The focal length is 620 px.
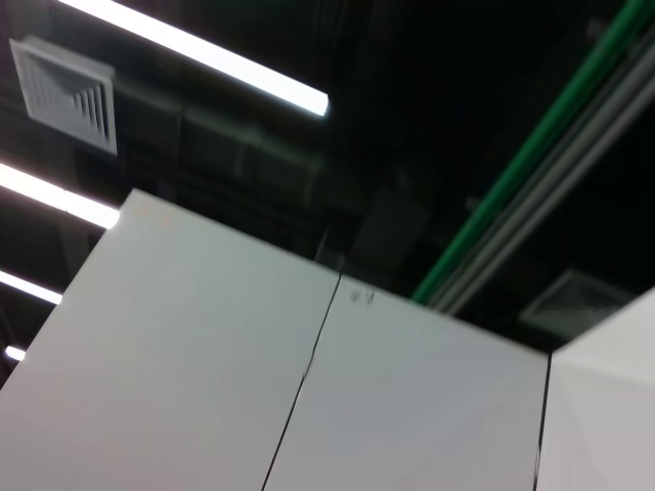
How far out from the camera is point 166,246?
3.395 feet

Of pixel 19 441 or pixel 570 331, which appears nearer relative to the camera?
pixel 19 441

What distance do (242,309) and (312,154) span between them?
191.0 cm

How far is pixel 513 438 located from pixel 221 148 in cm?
223.4

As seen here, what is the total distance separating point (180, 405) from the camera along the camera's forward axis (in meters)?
0.91

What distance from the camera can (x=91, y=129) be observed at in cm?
302.6

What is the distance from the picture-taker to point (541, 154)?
233.3cm

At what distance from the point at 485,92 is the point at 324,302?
1625mm

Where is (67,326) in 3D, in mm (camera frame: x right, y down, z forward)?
(-396, 118, 926)

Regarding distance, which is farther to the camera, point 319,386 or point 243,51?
point 243,51

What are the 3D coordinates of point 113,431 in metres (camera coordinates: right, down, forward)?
(-0.308, 0.256, 0.870)

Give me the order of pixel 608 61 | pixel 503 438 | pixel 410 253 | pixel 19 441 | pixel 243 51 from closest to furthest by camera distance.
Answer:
pixel 19 441 < pixel 503 438 < pixel 608 61 < pixel 243 51 < pixel 410 253

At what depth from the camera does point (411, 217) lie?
9.729ft

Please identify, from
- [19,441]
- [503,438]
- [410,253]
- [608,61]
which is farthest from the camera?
[410,253]

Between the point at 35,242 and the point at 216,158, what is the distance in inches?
63.53

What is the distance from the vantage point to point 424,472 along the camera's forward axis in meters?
0.96

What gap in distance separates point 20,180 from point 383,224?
6.043ft

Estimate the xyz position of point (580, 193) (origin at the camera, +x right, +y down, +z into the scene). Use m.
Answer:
(1.038, -0.225, 2.631)

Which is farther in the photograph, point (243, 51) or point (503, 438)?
point (243, 51)

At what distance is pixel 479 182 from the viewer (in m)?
2.71

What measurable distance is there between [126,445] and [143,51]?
7.239ft

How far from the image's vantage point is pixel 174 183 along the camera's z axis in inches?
126.25

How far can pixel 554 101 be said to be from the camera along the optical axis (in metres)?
2.36
